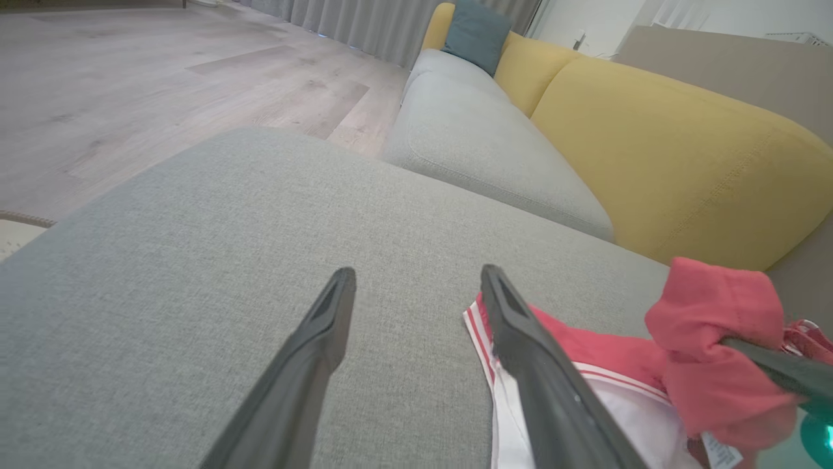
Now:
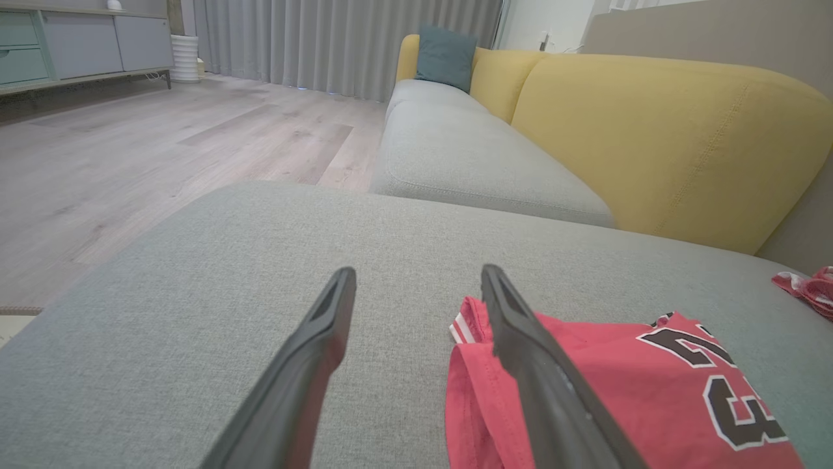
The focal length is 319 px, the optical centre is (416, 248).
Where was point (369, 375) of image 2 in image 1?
[385, 345]
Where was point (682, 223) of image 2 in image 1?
[678, 252]
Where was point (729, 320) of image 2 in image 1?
hidden
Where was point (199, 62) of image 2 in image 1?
out of view
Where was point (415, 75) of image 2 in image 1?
[442, 47]
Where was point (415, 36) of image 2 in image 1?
[450, 6]
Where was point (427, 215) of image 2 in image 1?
[447, 198]
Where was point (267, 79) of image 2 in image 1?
[287, 18]
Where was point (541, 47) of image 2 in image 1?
[575, 45]
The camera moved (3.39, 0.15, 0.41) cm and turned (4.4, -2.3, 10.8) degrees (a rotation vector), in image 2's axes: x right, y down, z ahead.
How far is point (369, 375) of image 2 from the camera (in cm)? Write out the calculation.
In image 1: (385, 345)
Lens distortion: small
Corrected for the turn = (385, 345) rotated by (-4.4, 2.3, -10.8) degrees = (419, 375)
Disparity in x = 419 - 369 = 50 px
Pixels from centre = 419 - 416 = 3 px
Depth = (focal length * move right - pixels from centre * move ahead) / disparity = (319 * 3.39 - 3 * 0.41) / 50 = (1081.41 - 1.23) / 50 = 1080.18 / 50 = 21.6 cm
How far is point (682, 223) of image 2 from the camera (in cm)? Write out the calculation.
In image 1: (678, 252)
Lens distortion: too large to triangulate
Depth by eye ~ 65.8 cm
